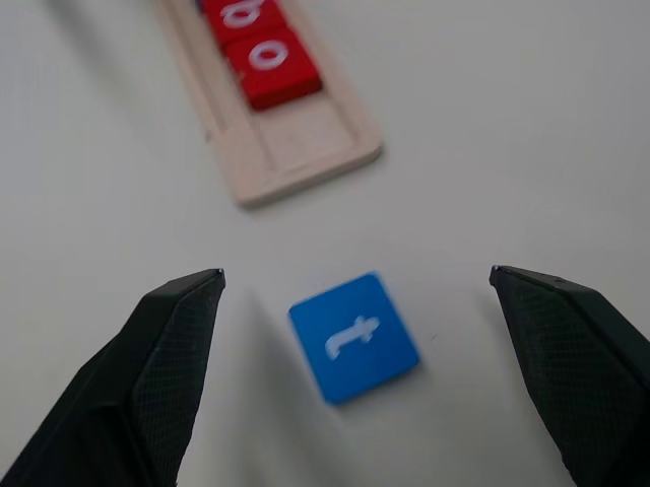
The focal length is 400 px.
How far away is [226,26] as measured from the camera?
0.157 meters

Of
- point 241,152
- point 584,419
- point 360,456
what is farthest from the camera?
point 241,152

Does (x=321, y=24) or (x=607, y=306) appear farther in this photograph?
(x=321, y=24)

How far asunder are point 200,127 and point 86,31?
79 mm

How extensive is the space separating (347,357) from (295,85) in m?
0.099

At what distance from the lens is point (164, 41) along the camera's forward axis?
166 mm

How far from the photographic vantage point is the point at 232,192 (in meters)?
0.136

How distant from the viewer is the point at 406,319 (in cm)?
11.3

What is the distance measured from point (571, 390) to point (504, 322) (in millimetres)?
39

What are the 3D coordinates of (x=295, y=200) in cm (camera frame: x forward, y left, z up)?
(13.8, 0.9, 1.5)

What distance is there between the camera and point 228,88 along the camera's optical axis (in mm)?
150

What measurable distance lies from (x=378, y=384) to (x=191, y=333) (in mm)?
51

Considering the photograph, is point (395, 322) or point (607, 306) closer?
point (607, 306)

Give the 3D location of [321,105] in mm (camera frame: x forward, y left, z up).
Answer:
(149, -1, 52)

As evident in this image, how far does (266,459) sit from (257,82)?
0.123 meters

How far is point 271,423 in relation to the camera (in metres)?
0.103

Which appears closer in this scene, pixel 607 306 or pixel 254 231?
pixel 607 306

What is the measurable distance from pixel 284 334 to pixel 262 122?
3.07 inches

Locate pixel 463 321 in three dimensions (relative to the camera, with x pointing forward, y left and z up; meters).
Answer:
(0.111, -0.040, -0.021)

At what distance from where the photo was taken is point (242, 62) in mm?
150

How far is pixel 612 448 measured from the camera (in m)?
0.062

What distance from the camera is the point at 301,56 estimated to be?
0.152m

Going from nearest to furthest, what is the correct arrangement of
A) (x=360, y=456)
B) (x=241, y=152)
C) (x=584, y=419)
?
(x=584, y=419) < (x=360, y=456) < (x=241, y=152)
